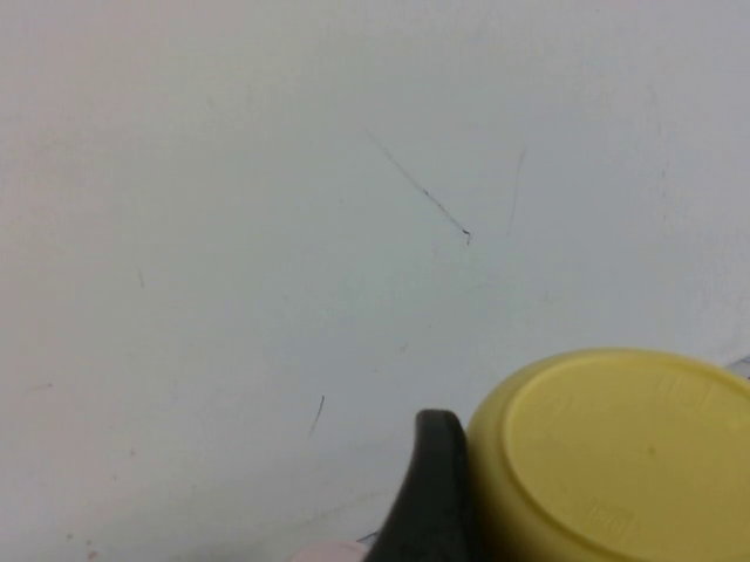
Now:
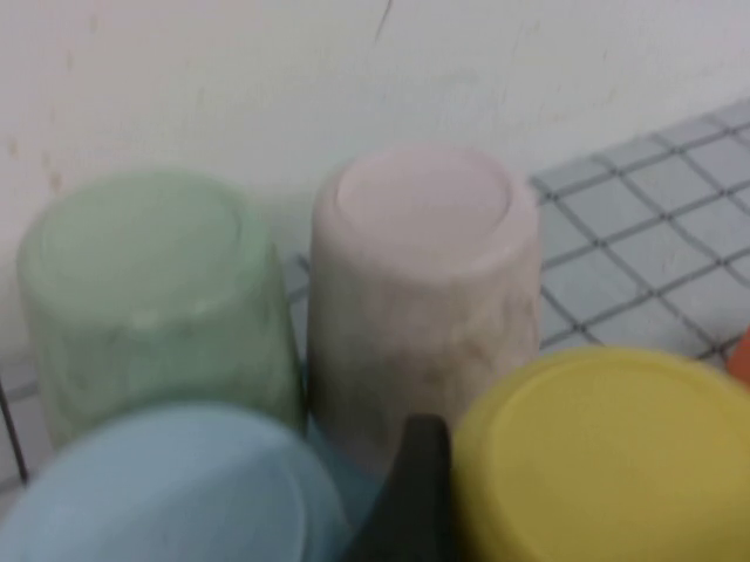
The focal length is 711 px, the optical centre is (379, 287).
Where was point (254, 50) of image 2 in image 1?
[238, 458]
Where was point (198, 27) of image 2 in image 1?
[203, 451]
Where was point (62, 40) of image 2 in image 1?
[120, 471]
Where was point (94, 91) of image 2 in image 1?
[134, 497]
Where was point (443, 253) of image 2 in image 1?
out of view
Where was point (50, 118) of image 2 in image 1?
[104, 517]
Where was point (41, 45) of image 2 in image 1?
[107, 476]
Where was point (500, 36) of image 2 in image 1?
[402, 425]
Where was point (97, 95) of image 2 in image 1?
[135, 499]
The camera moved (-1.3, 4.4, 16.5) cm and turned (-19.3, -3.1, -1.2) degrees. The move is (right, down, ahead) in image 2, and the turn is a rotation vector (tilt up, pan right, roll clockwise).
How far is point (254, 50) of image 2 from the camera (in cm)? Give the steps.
In image 1: (238, 458)
Lens distortion: small
Corrected for the turn = (238, 458) rotated by (19.3, 3.1, 1.2) degrees = (280, 212)
Parallax in y = 212 - 50 = 162 px
Pixels from centre = 212 - 287 = -75 px
Depth = (focal length * move down - pixels from centre * move ahead) / parallax = (711 * 4.4 - (-75) * 16.5) / 162 = (3128.4 - (-1237.5)) / 162 = 4365.9 / 162 = 26.9 cm
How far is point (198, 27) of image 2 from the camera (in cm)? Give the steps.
In image 1: (203, 451)
Lens distortion: small
Corrected for the turn = (203, 451) rotated by (19.3, 3.1, 1.2) degrees = (246, 205)
Parallax in y = 205 - 27 = 178 px
Pixels from centre = 205 - 287 = -82 px
Depth = (focal length * move down - pixels from centre * move ahead) / parallax = (711 * 4.4 - (-82) * 16.5) / 178 = (3128.4 - (-1353)) / 178 = 4481.4 / 178 = 25.2 cm
